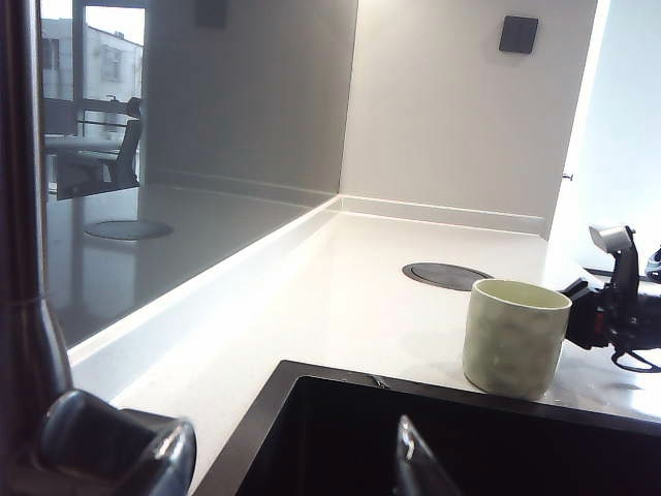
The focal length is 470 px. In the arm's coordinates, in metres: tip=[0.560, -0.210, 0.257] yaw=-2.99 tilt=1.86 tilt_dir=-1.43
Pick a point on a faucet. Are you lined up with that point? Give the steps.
Faucet: pixel (67, 443)
Going straight down, the gripper lands: below the image
Gap right in the image ≈ -0.068 m
Gap up in the image ≈ 0.036 m
Image right, in the arm's axes = (cos(yaw), sin(yaw)) = (cos(-2.99), sin(-2.99)) = (-0.989, -0.151)
Image up, in the arm's axes = (-sin(yaw), cos(yaw)) = (0.151, -0.989)
Move = gap right × image right + gap up × image up = -0.068 × (-0.989, -0.151) + 0.036 × (0.151, -0.989) = (0.073, -0.025) m
New position = tip + move = (0.560, -0.210) + (0.073, -0.025) = (0.633, -0.235) m
Distance to move = √(0.073² + (-0.025)²) = 0.077 m
Lined up (within 0.02 m)? 0.077 ≥ 0.02, so no
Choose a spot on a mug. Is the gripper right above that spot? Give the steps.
Mug: pixel (517, 319)
Going straight down, the gripper lands: below the image
Gap right in the image ≈ 0.169 m
Gap up in the image ≈ 0.311 m
Image right, in the arm's axes = (cos(yaw), sin(yaw)) = (cos(-2.99), sin(-2.99)) = (-0.989, -0.151)
Image up, in the arm's axes = (-sin(yaw), cos(yaw)) = (0.151, -0.989)
Move = gap right × image right + gap up × image up = 0.169 × (-0.989, -0.151) + 0.311 × (0.151, -0.989) = (-0.120, -0.333) m
New position = tip + move = (0.560, -0.210) + (-0.120, -0.333) = (0.440, -0.543) m
Distance to move = √((-0.120)² + (-0.333)²) = 0.354 m
Lined up (within 0.02 m)? 0.354 ≥ 0.02, so no
